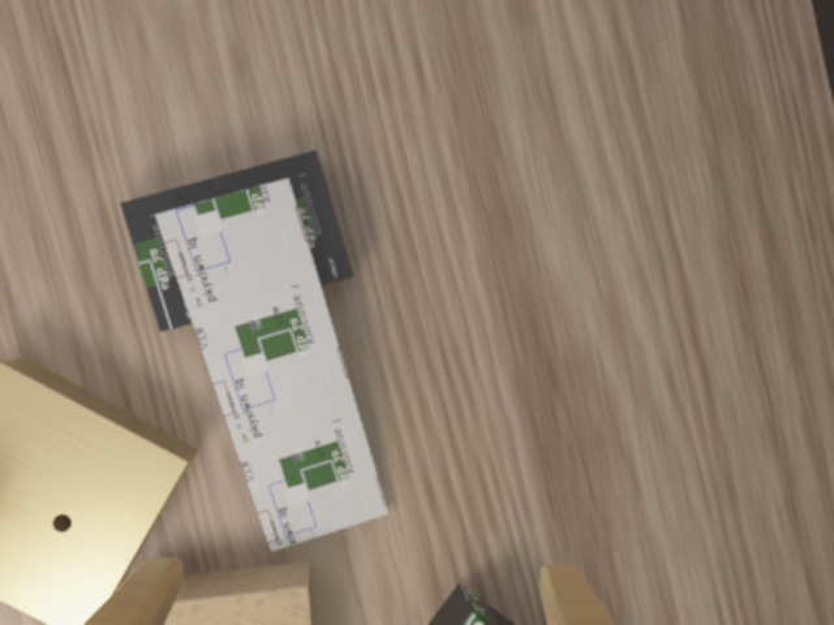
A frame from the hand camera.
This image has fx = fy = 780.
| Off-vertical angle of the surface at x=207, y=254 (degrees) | 79° |
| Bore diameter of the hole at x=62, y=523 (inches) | 0.4 inches |
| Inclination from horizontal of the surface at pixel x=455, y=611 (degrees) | 90° |
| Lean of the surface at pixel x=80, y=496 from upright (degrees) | 90° |
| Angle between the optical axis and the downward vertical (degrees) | 7° |
